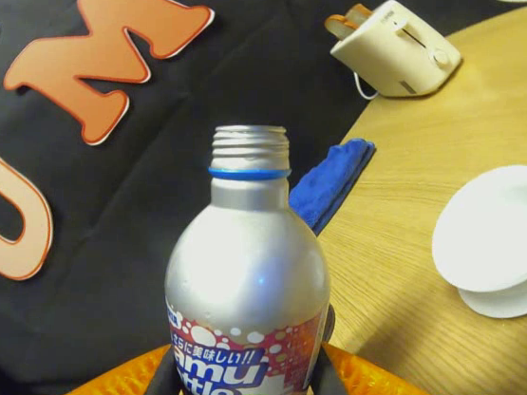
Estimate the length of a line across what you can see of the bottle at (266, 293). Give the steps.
Physical size ≈ 5.6 cm
Edge pixels: (165, 293), (329, 293)
Apparent size = 329 - 165 = 164 px
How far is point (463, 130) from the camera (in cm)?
23.9
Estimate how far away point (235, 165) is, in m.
0.09
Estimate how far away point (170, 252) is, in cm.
52.4
